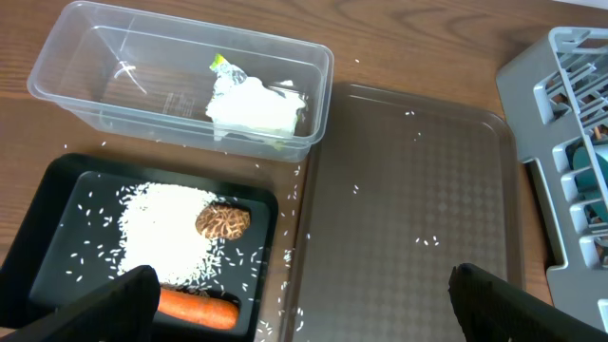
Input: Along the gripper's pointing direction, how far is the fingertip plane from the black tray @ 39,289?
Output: The approach depth from the fingertips to the black tray @ 39,289 is about 17.7 cm.
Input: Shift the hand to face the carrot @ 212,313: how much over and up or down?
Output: To line the gripper up with the carrot @ 212,313, it should move 10.1 cm left and 21.1 cm down.
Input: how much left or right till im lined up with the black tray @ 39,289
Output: The side offset from the fingertips to the black tray @ 39,289 works out to 29.8 cm left.
